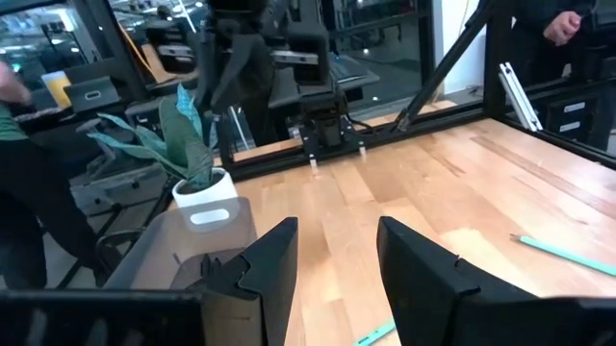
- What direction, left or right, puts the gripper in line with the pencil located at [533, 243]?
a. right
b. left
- a. right
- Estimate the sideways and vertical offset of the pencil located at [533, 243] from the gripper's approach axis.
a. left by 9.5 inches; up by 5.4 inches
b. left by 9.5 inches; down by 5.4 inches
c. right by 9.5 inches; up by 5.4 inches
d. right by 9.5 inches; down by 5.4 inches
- d. right by 9.5 inches; down by 5.4 inches
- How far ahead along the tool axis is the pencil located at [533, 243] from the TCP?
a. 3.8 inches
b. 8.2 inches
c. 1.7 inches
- b. 8.2 inches
